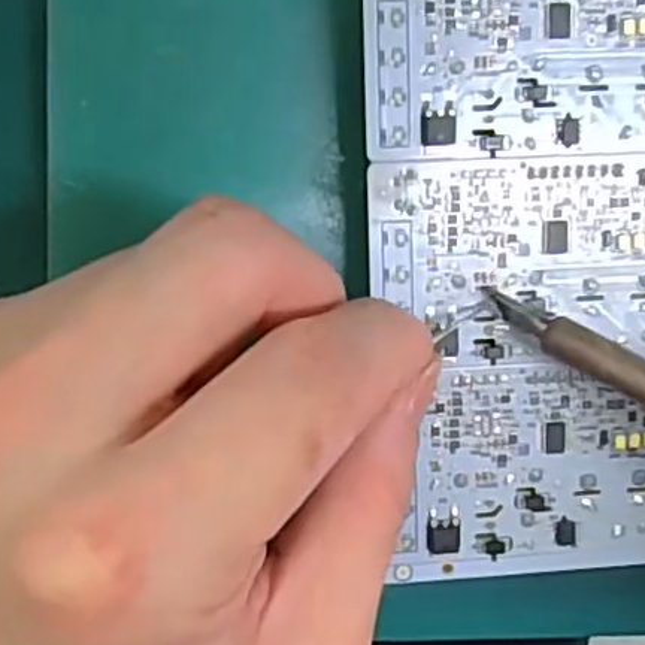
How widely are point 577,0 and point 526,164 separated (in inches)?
1.30

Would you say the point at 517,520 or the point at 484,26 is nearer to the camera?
the point at 484,26

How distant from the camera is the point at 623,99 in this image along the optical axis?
0.570 feet

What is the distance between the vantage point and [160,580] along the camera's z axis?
0.11 meters

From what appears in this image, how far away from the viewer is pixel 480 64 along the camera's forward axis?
170 mm

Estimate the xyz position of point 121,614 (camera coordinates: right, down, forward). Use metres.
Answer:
(-0.024, 0.035, 0.108)

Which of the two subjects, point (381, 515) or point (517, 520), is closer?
point (381, 515)

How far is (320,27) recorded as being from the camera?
0.585 ft

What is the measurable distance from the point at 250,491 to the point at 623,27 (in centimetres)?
11.7

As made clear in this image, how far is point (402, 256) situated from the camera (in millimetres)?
176

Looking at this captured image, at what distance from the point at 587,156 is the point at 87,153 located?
10.0 centimetres

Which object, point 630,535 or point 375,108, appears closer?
point 375,108

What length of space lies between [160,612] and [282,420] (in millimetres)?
29

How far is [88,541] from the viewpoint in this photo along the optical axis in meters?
0.11

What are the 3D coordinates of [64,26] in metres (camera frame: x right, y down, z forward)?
(-0.050, -0.058, 0.170)

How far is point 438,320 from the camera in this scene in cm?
17.9

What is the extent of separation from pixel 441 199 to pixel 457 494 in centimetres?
6.2

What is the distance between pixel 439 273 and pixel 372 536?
0.06 metres

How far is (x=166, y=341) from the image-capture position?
0.417 feet

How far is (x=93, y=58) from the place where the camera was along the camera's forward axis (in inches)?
6.74

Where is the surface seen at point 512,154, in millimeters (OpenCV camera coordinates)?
(38, -33, 174)
